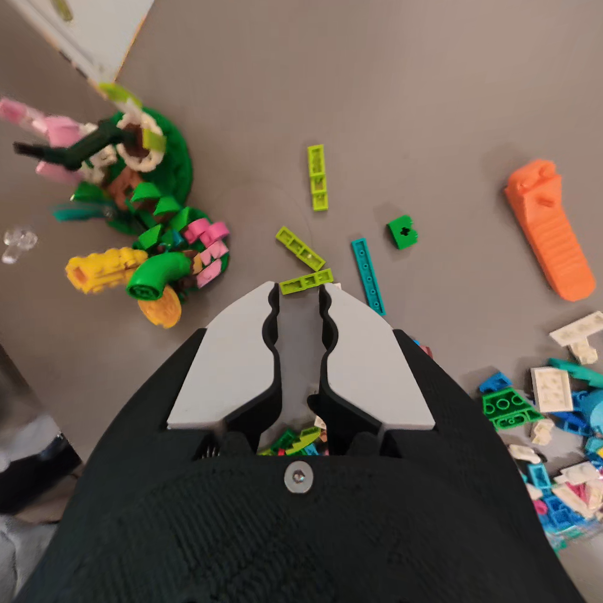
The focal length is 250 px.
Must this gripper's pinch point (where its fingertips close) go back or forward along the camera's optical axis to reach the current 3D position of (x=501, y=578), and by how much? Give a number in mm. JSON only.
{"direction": "back", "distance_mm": 106}

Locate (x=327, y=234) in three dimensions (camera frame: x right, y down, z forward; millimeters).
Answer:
(16, -40, 151)

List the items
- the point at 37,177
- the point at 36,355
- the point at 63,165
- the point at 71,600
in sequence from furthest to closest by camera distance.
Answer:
the point at 36,355
the point at 37,177
the point at 63,165
the point at 71,600

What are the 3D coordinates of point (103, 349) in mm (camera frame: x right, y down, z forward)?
(-161, 39, 207)

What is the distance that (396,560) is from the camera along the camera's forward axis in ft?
0.13

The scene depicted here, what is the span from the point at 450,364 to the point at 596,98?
5.62 inches

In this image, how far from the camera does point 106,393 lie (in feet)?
0.72

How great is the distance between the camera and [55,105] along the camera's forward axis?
162mm

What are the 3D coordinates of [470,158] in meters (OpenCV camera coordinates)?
(0.086, -0.073, 0.128)

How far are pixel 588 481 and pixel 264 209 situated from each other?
25.3 cm

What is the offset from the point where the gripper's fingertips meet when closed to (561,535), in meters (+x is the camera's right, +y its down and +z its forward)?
(0.163, 0.155, 0.014)

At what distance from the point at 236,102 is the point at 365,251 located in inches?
4.36

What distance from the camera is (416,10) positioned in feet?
0.39

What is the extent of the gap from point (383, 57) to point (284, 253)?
109 millimetres

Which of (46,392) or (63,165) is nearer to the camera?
(63,165)

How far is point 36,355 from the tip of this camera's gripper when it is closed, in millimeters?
252

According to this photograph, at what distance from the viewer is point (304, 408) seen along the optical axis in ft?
0.61

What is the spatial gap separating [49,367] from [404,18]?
34.9 cm

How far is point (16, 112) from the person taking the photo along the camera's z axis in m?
0.12

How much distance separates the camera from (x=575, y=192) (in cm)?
12.3

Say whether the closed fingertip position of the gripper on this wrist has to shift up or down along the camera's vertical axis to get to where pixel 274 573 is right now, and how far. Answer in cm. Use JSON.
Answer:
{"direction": "down", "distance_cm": 5.0}

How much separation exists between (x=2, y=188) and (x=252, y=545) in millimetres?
283

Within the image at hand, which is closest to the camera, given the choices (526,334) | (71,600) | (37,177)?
(71,600)

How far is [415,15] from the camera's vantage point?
0.12 m

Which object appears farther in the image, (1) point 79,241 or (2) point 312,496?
(1) point 79,241

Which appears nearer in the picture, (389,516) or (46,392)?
(389,516)

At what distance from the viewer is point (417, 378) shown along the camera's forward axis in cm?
7.5
